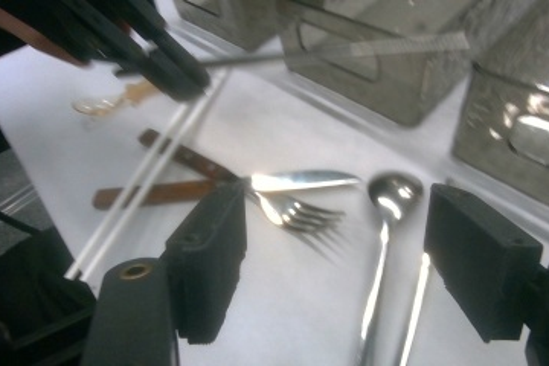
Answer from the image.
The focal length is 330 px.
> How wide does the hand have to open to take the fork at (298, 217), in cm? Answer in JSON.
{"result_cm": 2.2}
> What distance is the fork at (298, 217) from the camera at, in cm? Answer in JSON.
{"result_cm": 22.8}
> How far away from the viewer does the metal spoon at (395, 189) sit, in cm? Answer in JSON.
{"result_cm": 23.0}
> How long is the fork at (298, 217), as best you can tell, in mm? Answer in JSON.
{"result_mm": 57}
